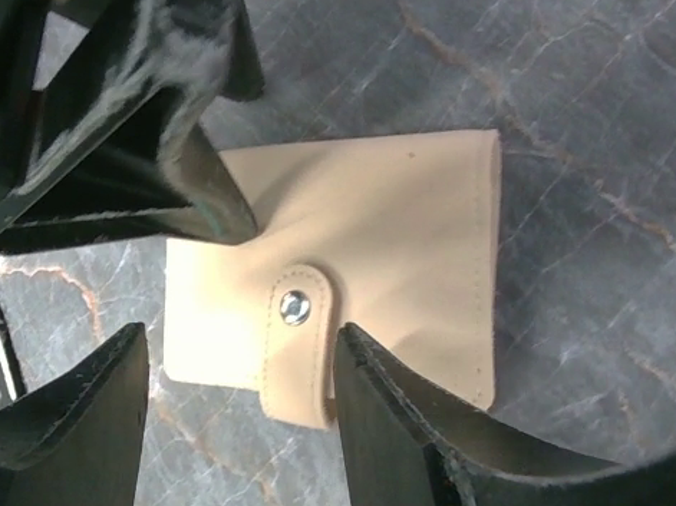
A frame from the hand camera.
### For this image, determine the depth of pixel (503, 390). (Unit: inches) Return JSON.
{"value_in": 6.9}

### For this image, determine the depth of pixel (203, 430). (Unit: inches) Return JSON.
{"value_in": 8.2}

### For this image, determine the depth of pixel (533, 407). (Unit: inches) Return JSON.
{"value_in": 6.7}

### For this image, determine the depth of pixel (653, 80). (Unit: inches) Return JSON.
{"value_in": 6.6}

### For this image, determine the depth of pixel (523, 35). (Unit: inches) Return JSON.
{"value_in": 7.1}

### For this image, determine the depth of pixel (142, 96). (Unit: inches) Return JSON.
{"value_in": 3.1}

